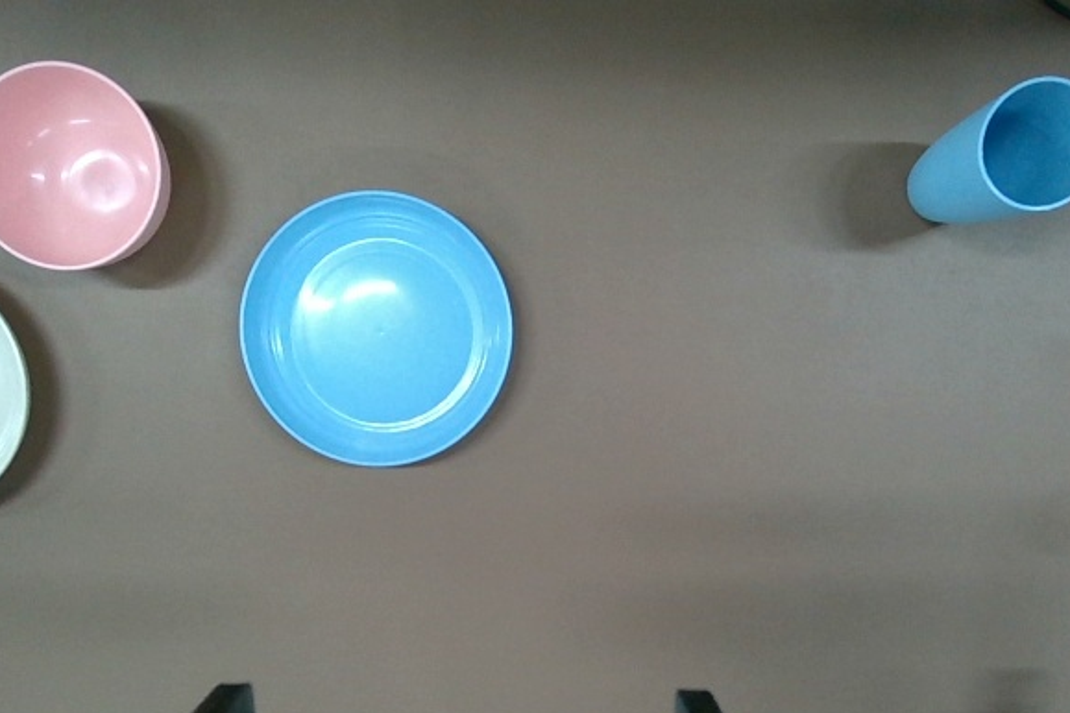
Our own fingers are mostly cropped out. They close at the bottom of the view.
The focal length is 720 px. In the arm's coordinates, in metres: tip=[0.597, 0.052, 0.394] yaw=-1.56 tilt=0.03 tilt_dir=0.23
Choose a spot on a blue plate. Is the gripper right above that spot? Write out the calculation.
Blue plate: at (376, 324)
Where the gripper would land: (502, 476)
Error right in the image: about -0.094 m
Error up in the image: about 0.118 m
Image right, in the arm's axes = (cos(yaw), sin(yaw)) = (cos(-1.56), sin(-1.56)) = (0.011, -1.000)
Image up, in the arm's axes = (-sin(yaw), cos(yaw)) = (1.000, 0.011)
Move = error right * image right + error up * image up = -0.094 * (0.011, -1.000) + 0.118 * (1.000, 0.011) = (0.117, 0.095) m
New position = tip + move = (0.597, 0.052) + (0.117, 0.095) = (0.714, 0.147) m
Distance to move = sqrt(0.117^2 + 0.095^2) = 0.151 m
Lined up (within 0.02 m)? 0.151 >= 0.02, so no
